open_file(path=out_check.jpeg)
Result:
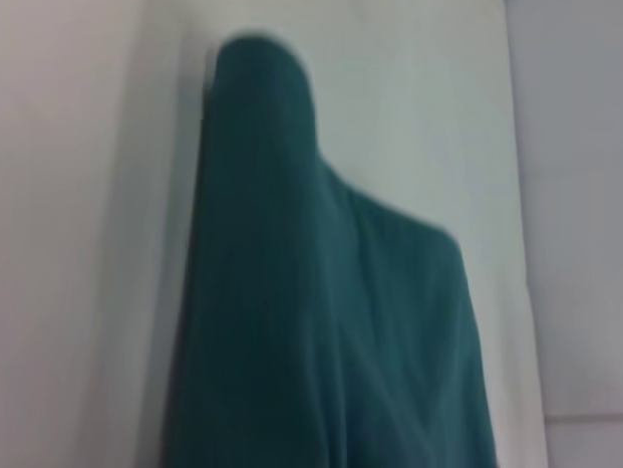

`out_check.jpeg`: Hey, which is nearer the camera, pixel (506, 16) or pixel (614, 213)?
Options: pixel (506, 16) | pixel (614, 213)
pixel (614, 213)
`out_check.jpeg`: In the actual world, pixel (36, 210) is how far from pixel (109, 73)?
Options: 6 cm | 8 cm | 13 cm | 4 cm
6 cm
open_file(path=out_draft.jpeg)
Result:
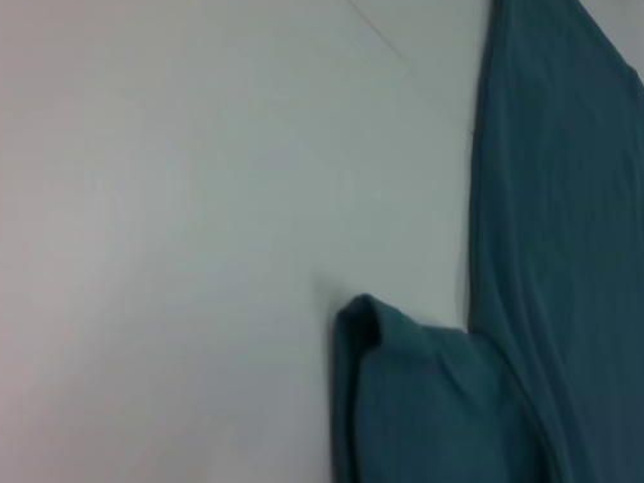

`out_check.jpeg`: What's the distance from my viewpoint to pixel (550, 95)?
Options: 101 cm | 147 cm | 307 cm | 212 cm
101 cm
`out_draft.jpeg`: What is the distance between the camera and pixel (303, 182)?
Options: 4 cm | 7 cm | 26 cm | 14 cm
26 cm
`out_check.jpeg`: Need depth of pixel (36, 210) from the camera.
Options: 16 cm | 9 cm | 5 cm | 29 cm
16 cm
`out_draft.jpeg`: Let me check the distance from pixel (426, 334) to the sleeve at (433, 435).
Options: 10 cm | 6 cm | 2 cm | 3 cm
3 cm
